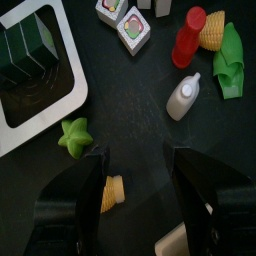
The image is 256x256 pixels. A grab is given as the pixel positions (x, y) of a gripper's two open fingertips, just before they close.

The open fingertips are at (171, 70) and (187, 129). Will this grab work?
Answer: Yes

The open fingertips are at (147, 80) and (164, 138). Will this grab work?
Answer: No

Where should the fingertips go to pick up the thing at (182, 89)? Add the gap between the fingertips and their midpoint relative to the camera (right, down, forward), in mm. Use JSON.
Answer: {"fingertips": [[171, 80], [197, 114]], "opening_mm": 46, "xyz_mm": [71, -33, 200]}

